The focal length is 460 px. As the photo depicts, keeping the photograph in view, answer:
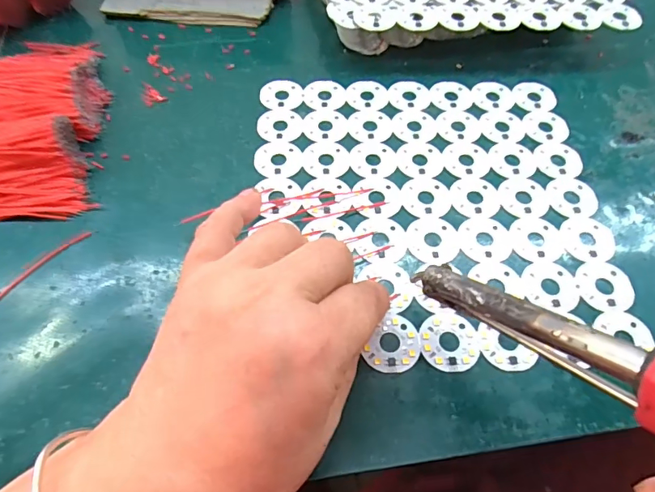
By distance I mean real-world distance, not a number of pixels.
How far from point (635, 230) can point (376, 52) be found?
0.727ft

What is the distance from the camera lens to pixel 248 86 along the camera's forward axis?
1.097 ft

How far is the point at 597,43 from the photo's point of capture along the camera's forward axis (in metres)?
0.371

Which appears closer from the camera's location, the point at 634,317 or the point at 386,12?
the point at 634,317

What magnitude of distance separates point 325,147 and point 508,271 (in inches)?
5.48

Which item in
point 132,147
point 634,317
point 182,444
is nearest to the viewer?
point 182,444

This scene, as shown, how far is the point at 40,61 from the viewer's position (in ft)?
1.058

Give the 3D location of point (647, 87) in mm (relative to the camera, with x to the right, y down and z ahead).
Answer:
(241, -120, 343)

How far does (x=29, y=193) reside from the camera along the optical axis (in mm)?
272

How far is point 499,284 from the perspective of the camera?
0.255 m

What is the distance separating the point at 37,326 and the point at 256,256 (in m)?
0.136

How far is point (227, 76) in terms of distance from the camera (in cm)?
34.0

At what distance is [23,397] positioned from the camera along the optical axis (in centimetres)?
21.9

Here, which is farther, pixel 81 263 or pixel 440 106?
pixel 440 106

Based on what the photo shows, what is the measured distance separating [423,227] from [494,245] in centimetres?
4.2

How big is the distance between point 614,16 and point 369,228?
25.9 centimetres

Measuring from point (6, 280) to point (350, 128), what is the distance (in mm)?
224

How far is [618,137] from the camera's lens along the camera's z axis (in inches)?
12.41

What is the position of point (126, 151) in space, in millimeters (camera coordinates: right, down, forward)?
(-132, -62, 302)

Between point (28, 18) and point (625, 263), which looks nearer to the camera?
point (625, 263)

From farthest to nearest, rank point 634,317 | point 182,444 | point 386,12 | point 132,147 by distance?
point 386,12 → point 132,147 → point 634,317 → point 182,444

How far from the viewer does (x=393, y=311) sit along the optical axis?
24.5 centimetres

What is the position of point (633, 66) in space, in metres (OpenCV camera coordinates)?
(0.239, -0.140, 0.356)
